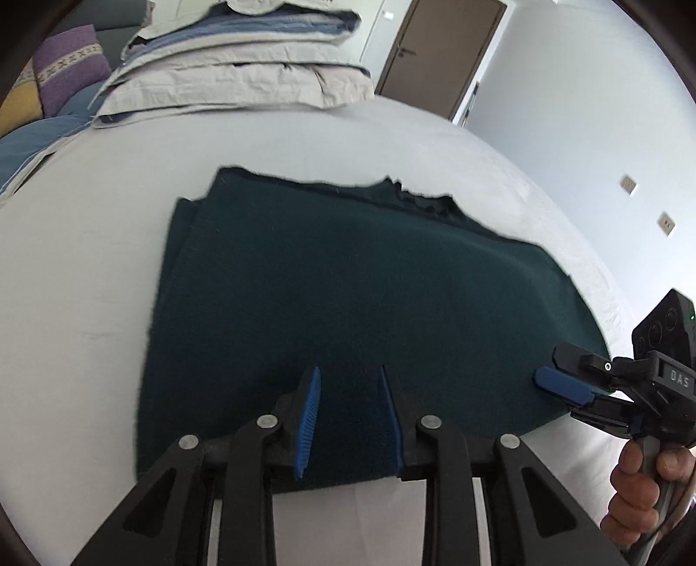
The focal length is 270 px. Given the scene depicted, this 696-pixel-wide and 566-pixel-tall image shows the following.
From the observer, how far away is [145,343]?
0.138m

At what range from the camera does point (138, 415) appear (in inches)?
4.09

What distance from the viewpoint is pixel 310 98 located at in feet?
1.673

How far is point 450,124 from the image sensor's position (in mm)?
1125

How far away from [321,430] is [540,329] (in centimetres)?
24.5

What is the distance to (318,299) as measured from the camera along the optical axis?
0.180 metres

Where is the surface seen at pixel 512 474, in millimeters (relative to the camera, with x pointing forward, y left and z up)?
(53, -47, -49)

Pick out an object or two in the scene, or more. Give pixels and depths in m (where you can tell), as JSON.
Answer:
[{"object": "white bed", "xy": [73, 282]}, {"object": "brown door", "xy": [439, 57]}, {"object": "dark green garment", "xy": [348, 278], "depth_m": 0.196}]

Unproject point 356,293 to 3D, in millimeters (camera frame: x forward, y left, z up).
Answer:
(189, -6, 5)

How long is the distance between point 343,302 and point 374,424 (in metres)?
0.083

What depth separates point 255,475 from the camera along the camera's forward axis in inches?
2.36

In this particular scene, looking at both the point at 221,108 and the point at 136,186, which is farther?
the point at 221,108

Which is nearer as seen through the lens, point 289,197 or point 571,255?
point 289,197

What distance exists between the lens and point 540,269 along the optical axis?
0.321 m

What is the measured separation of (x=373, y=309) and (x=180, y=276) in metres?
0.139

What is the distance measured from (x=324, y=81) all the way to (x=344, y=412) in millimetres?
709

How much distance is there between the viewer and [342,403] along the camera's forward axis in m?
0.145

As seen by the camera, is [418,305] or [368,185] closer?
[418,305]
